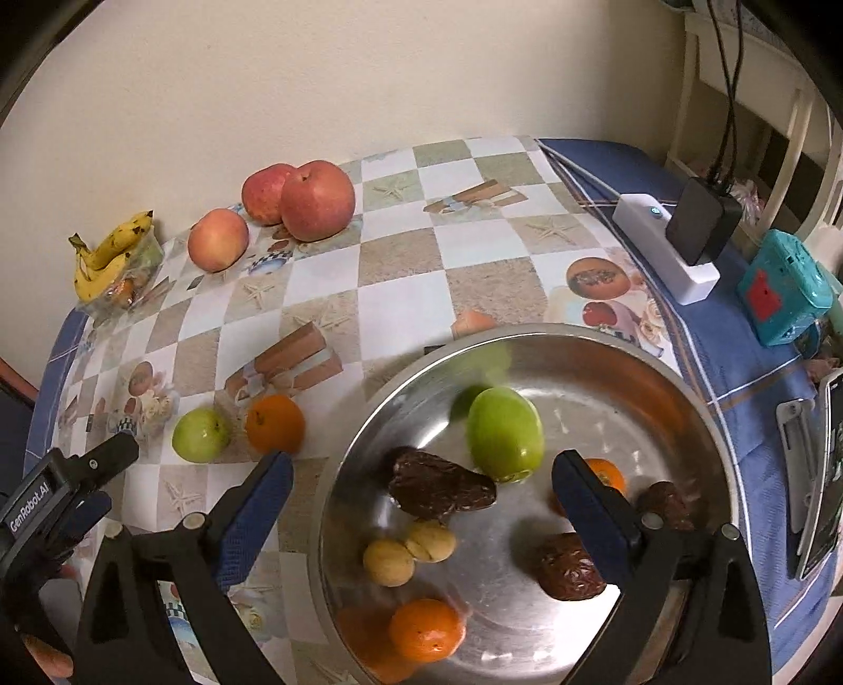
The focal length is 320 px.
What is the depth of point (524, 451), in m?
0.142
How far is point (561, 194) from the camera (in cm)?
27.8
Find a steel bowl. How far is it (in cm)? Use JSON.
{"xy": [604, 398], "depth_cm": 17.1}
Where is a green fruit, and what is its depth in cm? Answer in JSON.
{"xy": [505, 431], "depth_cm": 14.6}
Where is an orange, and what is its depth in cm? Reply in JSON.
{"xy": [273, 419], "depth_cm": 17.4}
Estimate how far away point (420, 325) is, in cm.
21.7
